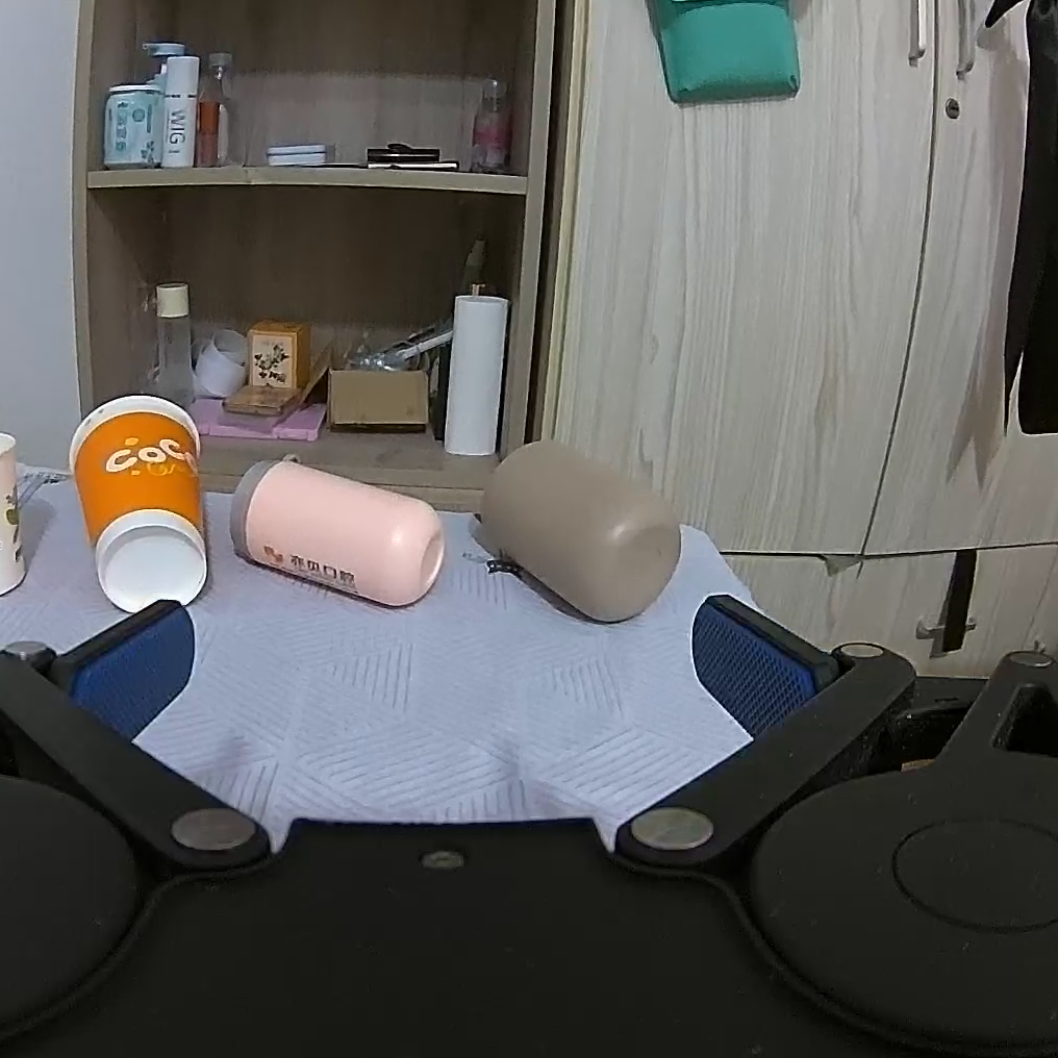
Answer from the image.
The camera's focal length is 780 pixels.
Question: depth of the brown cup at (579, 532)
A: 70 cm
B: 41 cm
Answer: B

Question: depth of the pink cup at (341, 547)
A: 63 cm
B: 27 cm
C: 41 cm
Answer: C

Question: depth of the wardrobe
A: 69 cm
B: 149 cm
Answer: A

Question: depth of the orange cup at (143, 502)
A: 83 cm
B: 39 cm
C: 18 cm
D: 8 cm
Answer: B

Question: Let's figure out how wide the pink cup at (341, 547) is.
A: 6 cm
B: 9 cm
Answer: A

